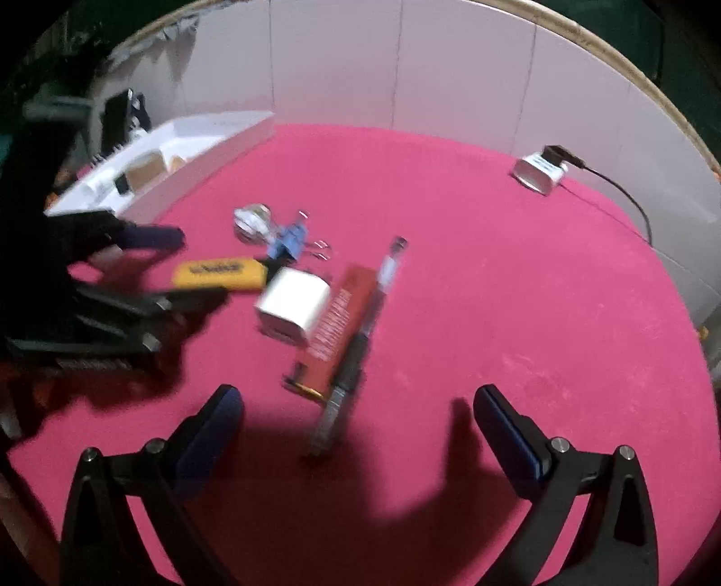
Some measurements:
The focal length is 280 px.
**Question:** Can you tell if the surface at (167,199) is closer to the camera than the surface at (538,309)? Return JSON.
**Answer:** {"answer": false}

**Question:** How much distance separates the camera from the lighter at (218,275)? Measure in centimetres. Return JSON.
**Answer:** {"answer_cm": 15.0}

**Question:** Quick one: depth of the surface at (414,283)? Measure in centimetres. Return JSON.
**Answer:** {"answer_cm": 16.6}

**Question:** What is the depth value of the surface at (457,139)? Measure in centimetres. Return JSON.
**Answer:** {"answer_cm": 34.8}

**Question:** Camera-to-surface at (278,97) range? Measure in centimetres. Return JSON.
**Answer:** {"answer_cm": 33.8}

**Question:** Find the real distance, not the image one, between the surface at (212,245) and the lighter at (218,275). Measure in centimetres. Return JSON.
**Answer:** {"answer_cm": 5.1}

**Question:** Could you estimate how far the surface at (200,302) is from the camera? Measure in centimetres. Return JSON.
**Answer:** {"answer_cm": 12.9}

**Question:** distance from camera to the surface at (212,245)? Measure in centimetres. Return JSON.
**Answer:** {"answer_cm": 18.5}

